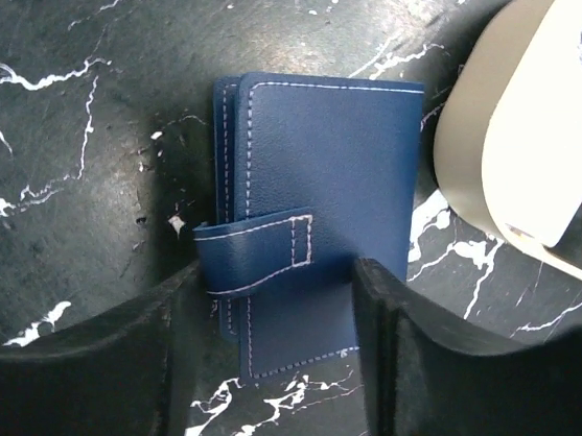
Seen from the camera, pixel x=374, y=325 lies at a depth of 11.0cm.
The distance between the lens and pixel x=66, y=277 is 16.0cm.
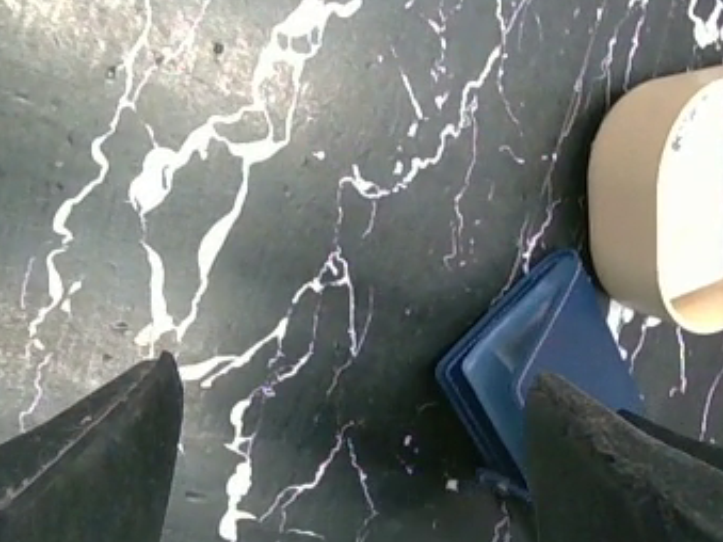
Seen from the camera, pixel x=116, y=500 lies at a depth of 11.4cm.
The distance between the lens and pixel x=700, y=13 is 36.3cm.
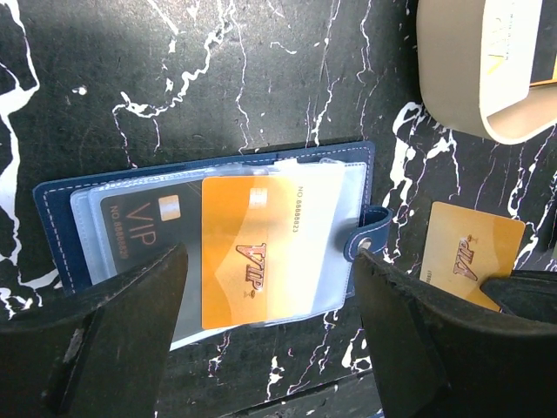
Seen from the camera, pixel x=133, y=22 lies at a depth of 12.3cm.
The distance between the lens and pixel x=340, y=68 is 16.4cm.
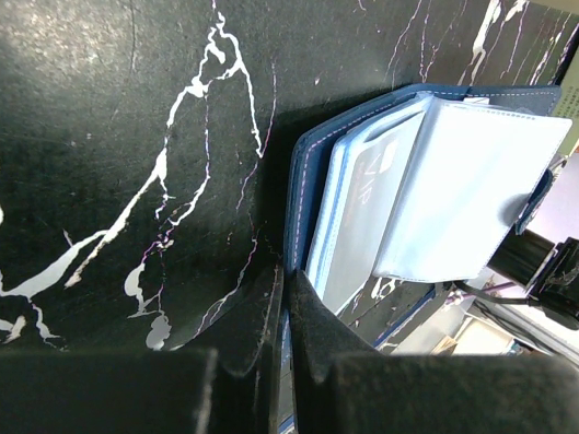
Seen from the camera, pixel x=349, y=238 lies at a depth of 15.7cm.
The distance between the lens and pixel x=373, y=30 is 12.8cm.
